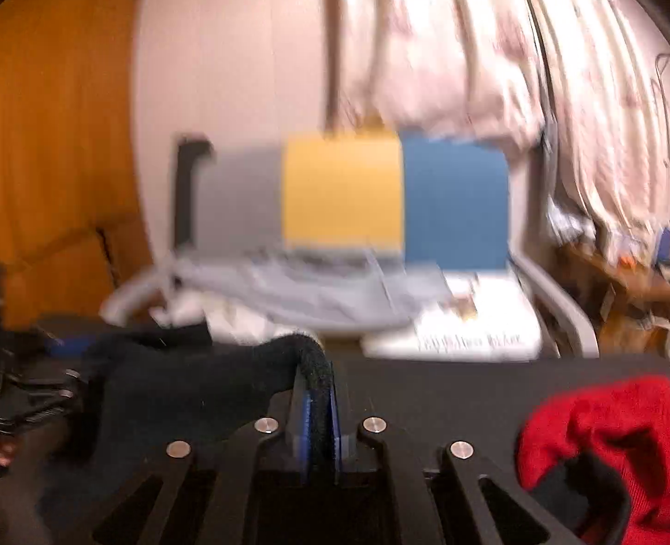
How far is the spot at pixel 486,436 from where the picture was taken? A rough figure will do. ~26 centimeters
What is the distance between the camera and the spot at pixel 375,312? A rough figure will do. ~66 centimeters
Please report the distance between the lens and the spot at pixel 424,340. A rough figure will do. ~62 centimeters
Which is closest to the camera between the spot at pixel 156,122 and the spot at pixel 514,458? the spot at pixel 514,458
